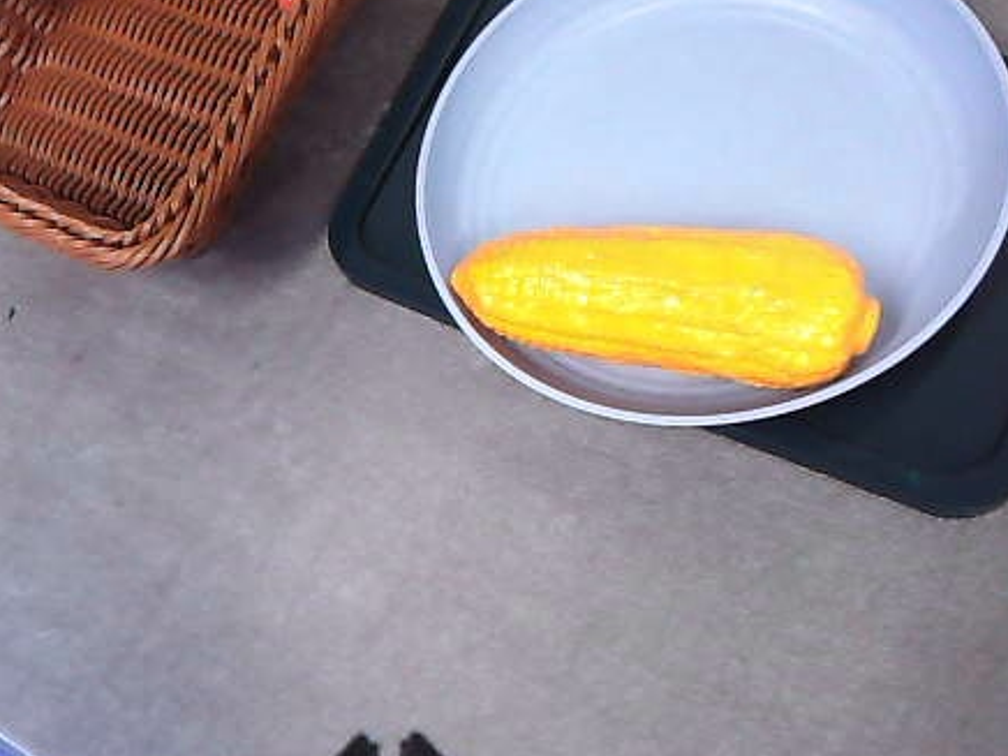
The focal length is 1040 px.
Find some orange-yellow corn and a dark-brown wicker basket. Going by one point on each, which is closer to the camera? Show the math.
Orange-yellow corn: pixel (666, 301), depth ≈ 33.0 cm
Dark-brown wicker basket: pixel (86, 123), depth ≈ 46.9 cm
Depths: 33.0 < 46.9
Answer: orange-yellow corn
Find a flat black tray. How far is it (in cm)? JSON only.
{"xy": [990, 405], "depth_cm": 33.9}
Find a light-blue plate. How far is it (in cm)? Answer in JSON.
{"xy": [713, 77], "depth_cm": 39.6}
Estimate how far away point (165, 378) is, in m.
0.434
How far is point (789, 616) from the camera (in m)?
0.341
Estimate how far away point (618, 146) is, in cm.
40.0
